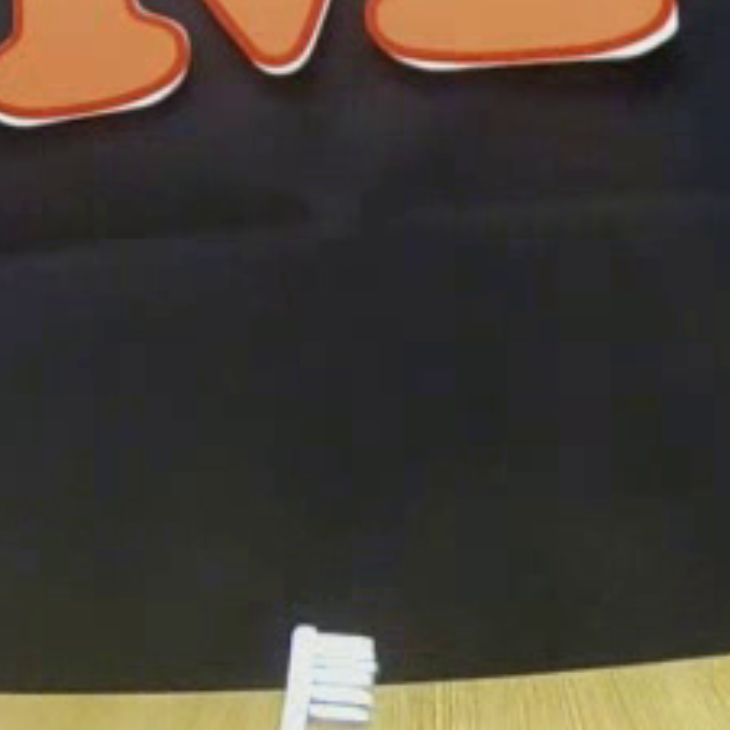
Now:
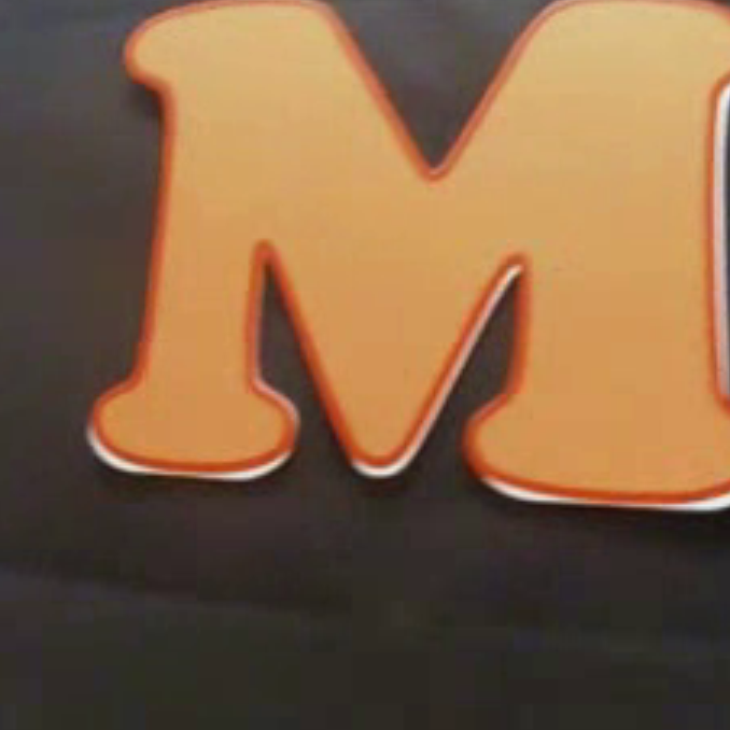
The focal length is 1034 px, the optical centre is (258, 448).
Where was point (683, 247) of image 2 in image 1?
out of view
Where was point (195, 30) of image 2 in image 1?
out of view
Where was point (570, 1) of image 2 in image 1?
out of view
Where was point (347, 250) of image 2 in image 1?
out of view
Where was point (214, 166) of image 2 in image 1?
out of view
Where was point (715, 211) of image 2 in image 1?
out of view
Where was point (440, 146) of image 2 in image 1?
out of view
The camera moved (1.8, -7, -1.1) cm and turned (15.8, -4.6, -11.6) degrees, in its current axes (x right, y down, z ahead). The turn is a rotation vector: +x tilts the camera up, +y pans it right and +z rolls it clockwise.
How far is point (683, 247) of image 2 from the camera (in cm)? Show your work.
Match in image 1: out of view, so can't triangulate
Depth ≈ 46.7 cm
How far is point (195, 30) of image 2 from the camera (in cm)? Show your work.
Match in image 1: out of view, so can't triangulate
Depth ≈ 57.3 cm
